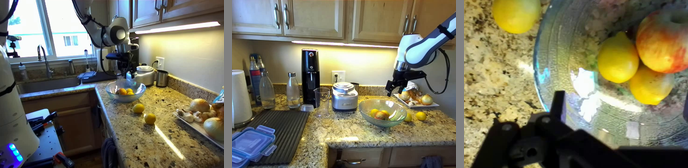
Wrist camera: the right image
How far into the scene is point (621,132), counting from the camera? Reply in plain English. Estimated at 35.6 centimetres.
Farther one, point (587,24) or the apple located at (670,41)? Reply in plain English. Point (587,24) is farther.
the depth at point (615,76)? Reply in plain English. 29.3 centimetres.
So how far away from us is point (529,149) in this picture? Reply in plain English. Point (529,149) sits about 11.5 centimetres away.
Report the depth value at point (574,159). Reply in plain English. 8.9 centimetres, roughly.
